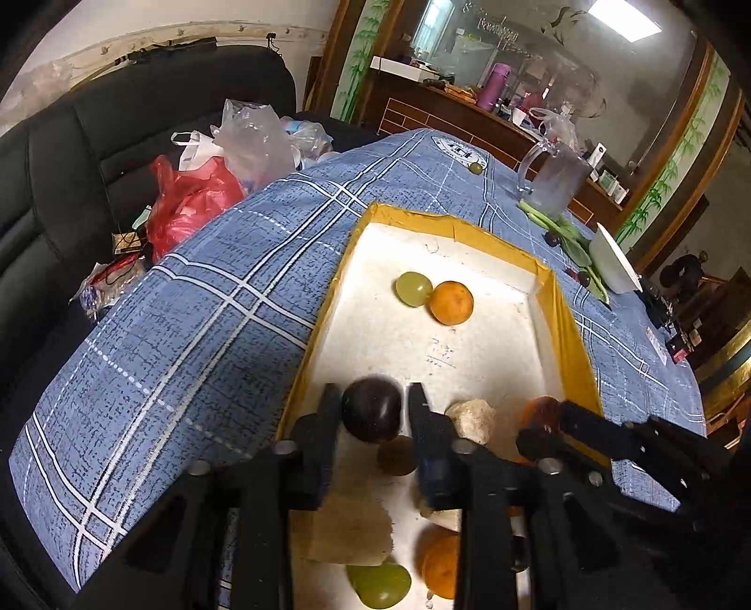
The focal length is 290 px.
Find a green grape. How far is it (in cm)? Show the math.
Position in the image: (413, 290)
Edges: (397, 278), (428, 299)
Size in the image = sqrt((428 - 397)**2 + (299 - 278)**2) = 37 px
Actual size ~ 2.7 cm
Depth = focal length * actual size / size in the image = 290 * 2.7 / 37 = 21.2 cm
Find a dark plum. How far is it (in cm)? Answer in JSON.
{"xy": [371, 414], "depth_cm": 12.8}
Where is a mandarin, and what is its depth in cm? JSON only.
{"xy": [451, 302], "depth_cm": 19.2}
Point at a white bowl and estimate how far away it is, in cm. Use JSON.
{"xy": [614, 263], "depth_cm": 34.5}
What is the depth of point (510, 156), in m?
0.903
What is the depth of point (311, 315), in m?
0.176
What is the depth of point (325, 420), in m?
0.094
